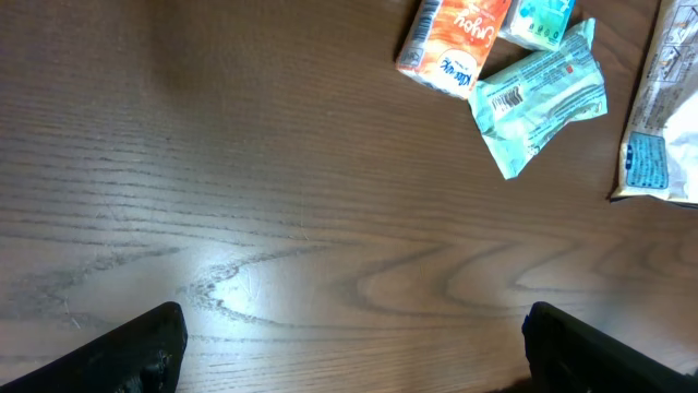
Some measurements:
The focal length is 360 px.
**Question:** Which of the teal packet at (543, 93) and the orange packet at (456, 25) sits nearer to my fingertips?
**Answer:** The nearer one: the orange packet.

**Question:** Along the gripper's pointing direction, would the white snack bag at (658, 164) lie beyond a 0.53 meters advance?
**Answer:** no

**Question:** In this picture, the white snack bag at (658, 164) is left of the gripper or right?
**Answer:** Easy: right.

